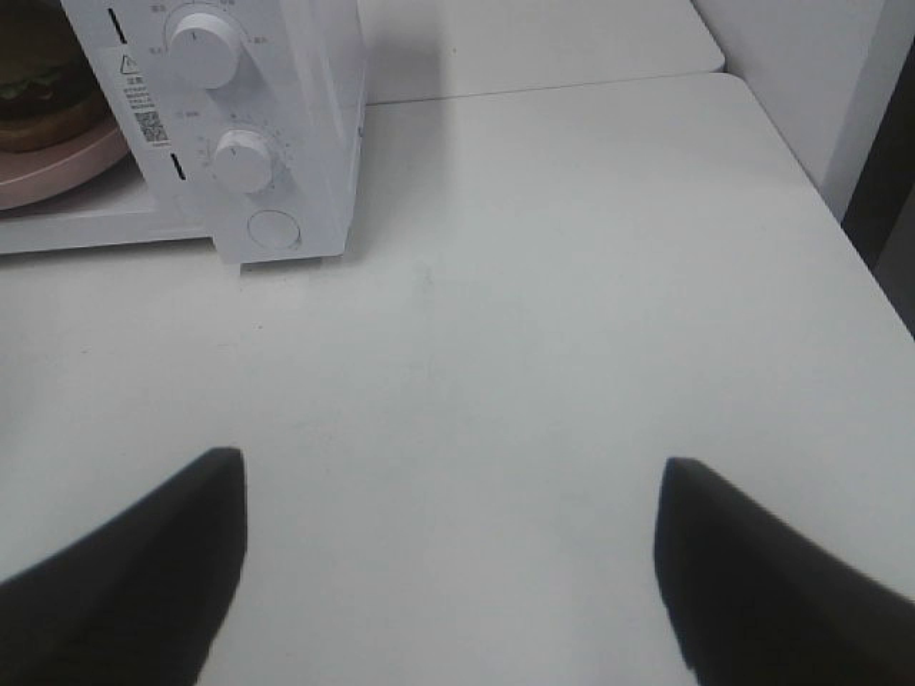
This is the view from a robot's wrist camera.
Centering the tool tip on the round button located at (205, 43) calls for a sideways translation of 13.0 centimeters to the left.
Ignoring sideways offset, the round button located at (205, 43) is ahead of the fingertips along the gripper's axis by 31.7 centimeters.
